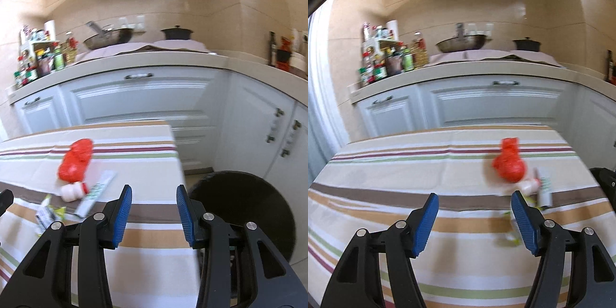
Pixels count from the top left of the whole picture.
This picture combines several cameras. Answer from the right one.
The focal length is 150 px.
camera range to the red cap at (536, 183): 8in
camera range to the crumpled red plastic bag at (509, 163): 8in
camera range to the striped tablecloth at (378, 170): 11in
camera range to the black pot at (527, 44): 25in
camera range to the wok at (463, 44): 24in
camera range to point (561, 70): 19in
